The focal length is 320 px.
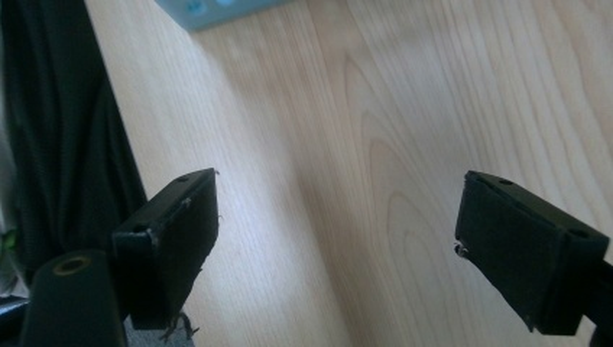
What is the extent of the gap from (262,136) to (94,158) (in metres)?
0.133

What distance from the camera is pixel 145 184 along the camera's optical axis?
0.556ft

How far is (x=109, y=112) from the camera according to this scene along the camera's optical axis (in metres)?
0.213

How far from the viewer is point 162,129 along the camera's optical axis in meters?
0.170

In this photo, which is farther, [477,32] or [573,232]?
[477,32]

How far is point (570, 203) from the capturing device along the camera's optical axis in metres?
0.163

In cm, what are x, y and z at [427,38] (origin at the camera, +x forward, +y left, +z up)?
(16.7, -6.5, 7.2)

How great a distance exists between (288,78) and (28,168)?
0.618 ft

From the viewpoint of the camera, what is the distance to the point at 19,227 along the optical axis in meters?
0.219

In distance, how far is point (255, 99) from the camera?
169 millimetres

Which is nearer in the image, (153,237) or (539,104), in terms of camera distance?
(153,237)

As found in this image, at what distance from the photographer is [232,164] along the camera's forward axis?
0.169m

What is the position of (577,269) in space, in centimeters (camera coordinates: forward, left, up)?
(6.2, -5.4, -1.9)

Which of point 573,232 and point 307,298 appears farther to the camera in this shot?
point 307,298

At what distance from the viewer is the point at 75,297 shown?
53 mm

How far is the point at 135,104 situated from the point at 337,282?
0.146m

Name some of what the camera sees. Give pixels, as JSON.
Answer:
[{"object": "basket", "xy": [210, 9]}]

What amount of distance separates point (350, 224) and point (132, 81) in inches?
5.59
